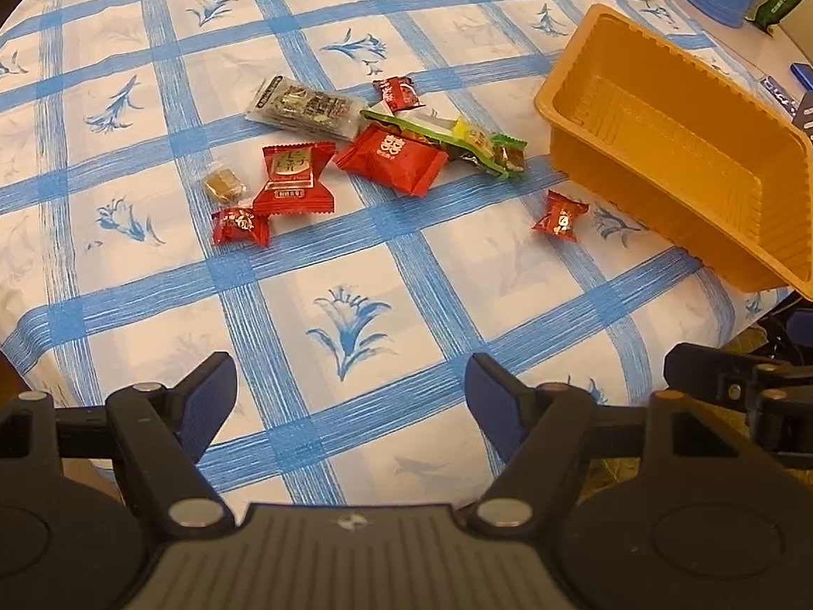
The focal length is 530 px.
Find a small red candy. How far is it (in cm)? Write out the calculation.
Pixel: (229, 222)
Edges: (213, 225), (269, 227)
Span in pixels = sqrt((269 - 213)^2 + (227 - 225)^2) = 56 px
Actual span ≈ 3.6 cm
Distance = focal length * actual span / span in pixels = 530 * 3.6 / 56 = 34.1 cm
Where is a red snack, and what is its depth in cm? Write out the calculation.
Pixel: (405, 164)
Edges: (351, 144), (435, 176)
Span in pixels = sqrt((435 - 351)^2 + (176 - 144)^2) = 90 px
Actual span ≈ 6.4 cm
Distance = focal length * actual span / span in pixels = 530 * 6.4 / 90 = 37.7 cm
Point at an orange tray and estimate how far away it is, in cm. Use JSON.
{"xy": [652, 130], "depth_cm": 44.0}
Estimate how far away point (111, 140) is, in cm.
37.7
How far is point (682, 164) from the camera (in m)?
0.418
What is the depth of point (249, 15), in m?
0.474
